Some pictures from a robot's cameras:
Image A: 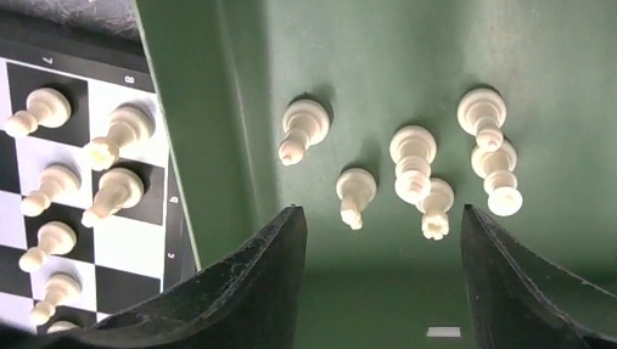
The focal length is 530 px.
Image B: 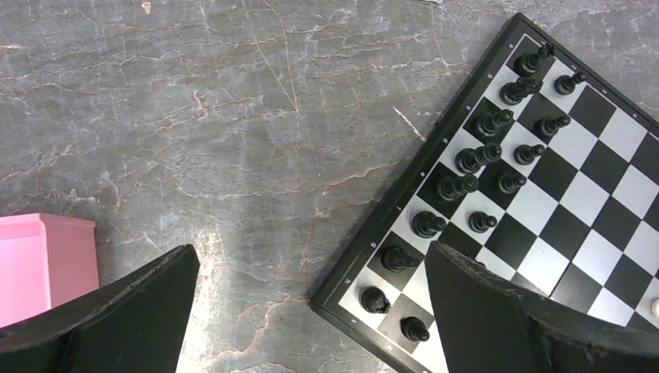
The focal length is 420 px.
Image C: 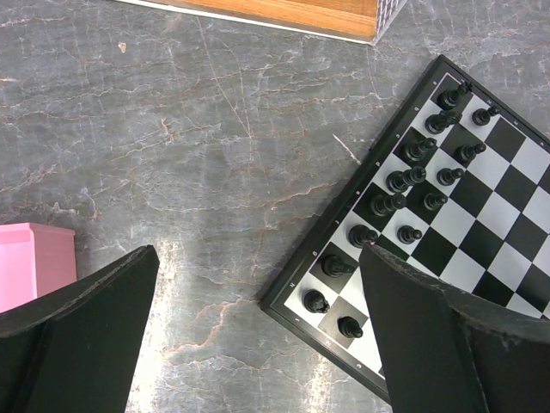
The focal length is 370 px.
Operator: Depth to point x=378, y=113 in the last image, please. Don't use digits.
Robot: thirty-five centimetres
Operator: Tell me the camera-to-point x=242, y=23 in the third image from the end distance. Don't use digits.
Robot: twenty-one centimetres
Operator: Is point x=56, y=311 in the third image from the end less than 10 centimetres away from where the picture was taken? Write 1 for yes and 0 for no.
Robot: 0
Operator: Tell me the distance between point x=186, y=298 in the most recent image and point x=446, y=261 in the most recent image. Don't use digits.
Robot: twenty-two centimetres
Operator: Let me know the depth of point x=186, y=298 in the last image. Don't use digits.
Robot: thirty centimetres
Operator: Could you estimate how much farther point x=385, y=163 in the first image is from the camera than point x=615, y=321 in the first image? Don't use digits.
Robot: sixteen centimetres
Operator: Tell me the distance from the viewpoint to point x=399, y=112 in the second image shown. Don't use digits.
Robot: thirty-three centimetres
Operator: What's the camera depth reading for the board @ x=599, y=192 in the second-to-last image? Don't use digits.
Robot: thirty-three centimetres
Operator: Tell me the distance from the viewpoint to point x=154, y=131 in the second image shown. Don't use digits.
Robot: thirty centimetres
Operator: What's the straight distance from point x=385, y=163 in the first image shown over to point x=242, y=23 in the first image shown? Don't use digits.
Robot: eight centimetres
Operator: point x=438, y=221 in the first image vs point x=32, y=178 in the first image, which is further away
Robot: point x=32, y=178 in the first image
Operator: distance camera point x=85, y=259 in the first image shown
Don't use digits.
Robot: twenty-seven centimetres
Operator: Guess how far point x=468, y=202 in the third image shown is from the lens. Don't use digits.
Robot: thirty-three centimetres
